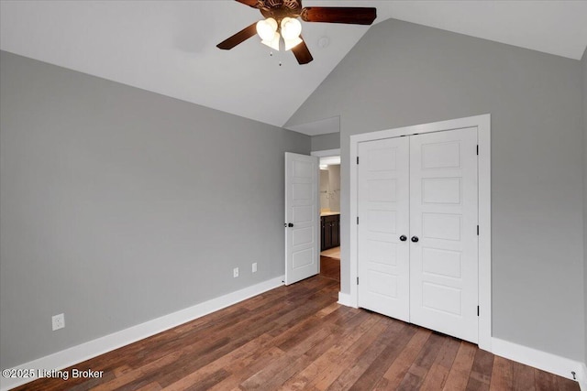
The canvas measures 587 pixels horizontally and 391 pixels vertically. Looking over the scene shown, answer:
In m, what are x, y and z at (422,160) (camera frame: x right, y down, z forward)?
(1.36, -0.37, 2.75)

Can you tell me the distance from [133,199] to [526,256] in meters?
3.62

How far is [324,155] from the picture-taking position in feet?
15.2

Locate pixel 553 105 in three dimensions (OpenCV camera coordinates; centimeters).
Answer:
(210, -73, 210)

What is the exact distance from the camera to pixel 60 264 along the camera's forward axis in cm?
217

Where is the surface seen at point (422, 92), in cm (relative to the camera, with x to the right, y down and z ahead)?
(136, -110, 276)

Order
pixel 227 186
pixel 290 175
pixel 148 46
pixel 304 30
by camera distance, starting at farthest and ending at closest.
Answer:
pixel 290 175, pixel 227 186, pixel 304 30, pixel 148 46

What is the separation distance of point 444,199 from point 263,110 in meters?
2.49

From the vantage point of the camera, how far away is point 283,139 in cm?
419

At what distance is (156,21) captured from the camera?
2148mm

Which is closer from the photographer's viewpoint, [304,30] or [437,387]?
[437,387]

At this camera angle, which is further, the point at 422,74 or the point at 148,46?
the point at 422,74

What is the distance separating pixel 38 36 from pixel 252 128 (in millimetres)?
2219

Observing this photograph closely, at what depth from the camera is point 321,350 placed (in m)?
2.39

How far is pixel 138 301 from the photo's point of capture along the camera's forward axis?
2.62 metres

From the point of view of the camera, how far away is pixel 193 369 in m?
2.15

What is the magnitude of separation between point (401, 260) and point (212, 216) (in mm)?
2284

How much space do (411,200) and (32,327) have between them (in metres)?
3.56

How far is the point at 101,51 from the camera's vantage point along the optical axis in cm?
219

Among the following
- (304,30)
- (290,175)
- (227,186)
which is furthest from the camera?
(290,175)

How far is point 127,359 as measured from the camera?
2.28 meters

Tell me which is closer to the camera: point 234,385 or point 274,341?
point 234,385

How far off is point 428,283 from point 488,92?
6.34 ft
